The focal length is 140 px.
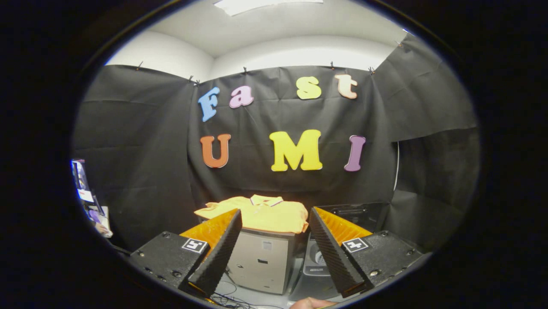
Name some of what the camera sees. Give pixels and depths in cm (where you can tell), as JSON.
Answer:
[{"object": "dark washing machine", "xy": [317, 268]}, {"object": "yellow polo shirt", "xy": [257, 213], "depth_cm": 49.7}, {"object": "pale grey cabinet", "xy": [261, 262]}]

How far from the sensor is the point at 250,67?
1.03 metres

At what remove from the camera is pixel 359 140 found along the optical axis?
0.85 m

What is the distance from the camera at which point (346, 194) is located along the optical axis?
894 millimetres

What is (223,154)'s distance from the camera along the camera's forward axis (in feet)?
3.46

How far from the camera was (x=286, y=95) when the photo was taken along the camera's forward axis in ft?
3.02

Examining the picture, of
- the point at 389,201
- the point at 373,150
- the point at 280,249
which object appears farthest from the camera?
the point at 373,150

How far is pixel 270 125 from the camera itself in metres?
0.95

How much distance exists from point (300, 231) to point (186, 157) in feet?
3.91

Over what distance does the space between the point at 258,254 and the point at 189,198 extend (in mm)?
1015

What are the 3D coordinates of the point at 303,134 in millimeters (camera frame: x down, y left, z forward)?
(-167, -170, 907)

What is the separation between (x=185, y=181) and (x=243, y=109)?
2.941ft

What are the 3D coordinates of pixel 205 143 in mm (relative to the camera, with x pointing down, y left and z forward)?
(-132, 637, 1086)

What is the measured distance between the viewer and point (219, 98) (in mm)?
1049

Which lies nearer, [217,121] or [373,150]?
[373,150]

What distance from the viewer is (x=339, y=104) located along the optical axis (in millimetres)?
832

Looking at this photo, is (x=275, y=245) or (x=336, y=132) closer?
(x=275, y=245)

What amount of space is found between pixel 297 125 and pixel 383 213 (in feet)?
3.15
